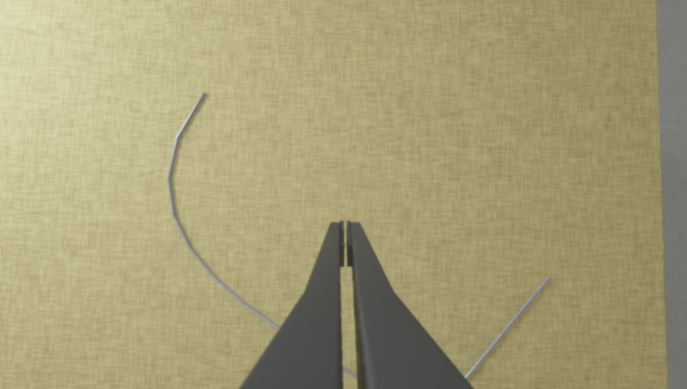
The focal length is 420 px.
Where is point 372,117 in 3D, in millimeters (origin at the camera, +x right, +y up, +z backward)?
(29, 78, -428)

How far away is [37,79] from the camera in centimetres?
43.3

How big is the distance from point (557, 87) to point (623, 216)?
0.14 metres

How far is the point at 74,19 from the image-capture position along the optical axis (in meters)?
0.44

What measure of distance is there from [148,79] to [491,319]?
1.371ft

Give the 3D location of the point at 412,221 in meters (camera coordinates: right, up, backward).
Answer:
(0.069, -0.027, -0.421)

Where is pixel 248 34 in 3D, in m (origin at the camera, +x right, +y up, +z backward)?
(-0.098, 0.164, -0.434)

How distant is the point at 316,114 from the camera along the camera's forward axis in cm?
42.8

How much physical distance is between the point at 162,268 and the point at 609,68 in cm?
49.2

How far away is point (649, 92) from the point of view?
427 mm

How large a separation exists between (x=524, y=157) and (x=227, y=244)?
308 mm

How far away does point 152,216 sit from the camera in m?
0.42

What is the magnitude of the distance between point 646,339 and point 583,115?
8.98 inches

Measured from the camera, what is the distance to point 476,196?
1.385ft

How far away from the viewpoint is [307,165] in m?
0.42

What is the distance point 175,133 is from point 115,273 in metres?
0.15

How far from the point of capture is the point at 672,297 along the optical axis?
1251 millimetres

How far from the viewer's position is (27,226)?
425 mm
